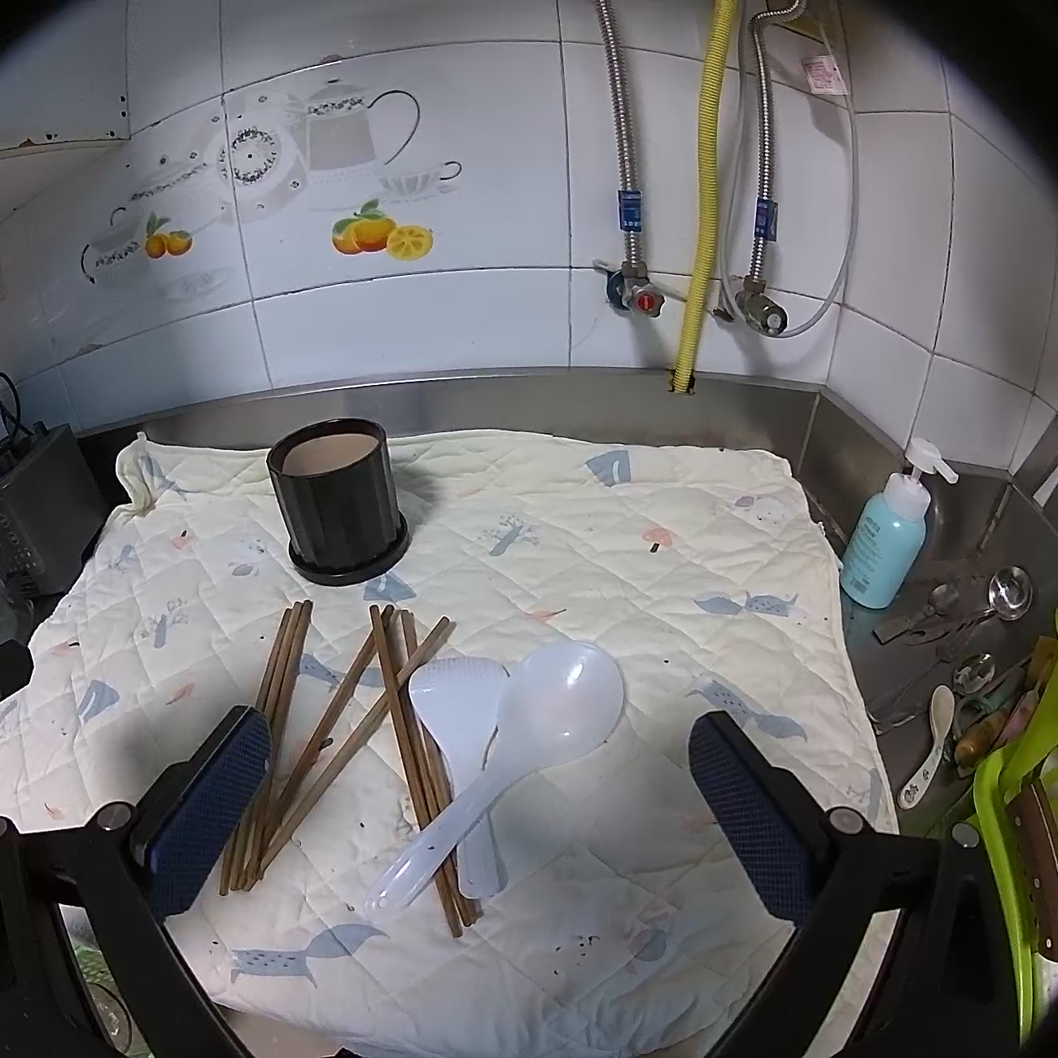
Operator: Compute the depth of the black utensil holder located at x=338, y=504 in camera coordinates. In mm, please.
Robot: Roughly 376 mm from the viewpoint.
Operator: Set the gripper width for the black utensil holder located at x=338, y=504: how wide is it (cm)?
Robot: Somewhere near 9.8 cm.
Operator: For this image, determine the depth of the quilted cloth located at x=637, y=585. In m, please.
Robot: 0.397 m from the camera.
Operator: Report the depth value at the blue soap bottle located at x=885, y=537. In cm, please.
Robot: It's 32.6 cm away.
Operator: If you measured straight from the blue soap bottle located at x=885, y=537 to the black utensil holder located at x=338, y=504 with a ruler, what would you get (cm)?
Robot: It's about 46.3 cm.
